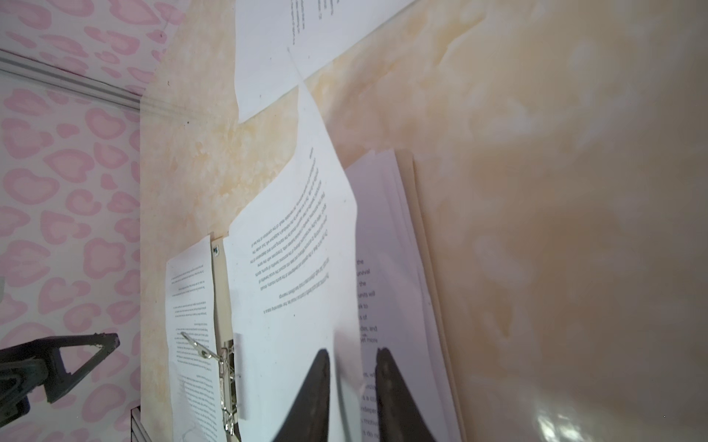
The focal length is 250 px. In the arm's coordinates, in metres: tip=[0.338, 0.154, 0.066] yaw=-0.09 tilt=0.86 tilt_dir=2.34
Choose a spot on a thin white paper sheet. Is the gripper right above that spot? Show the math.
Thin white paper sheet: at (288, 243)
Where the gripper would land: (349, 363)
Gap right in the picture ≈ -0.105 m
Gap up in the picture ≈ 0.040 m
Picture right, in the arm's axes = (cos(yaw), sin(yaw)) = (cos(-0.09), sin(-0.09)) = (0.996, -0.090)
Picture up, in the arm's axes = (-sin(yaw), cos(yaw)) = (0.090, 0.996)
Move = gap right * picture right + gap up * picture up = -0.105 * (0.996, -0.090) + 0.040 * (0.090, 0.996) = (-0.101, 0.049) m
New position = tip + move = (0.338, 0.154) + (-0.101, 0.049) = (0.237, 0.203) m
Distance to move = sqrt((-0.101)^2 + 0.049^2) = 0.112 m
Lined up (within 0.02 m)? 0.112 >= 0.02, so no
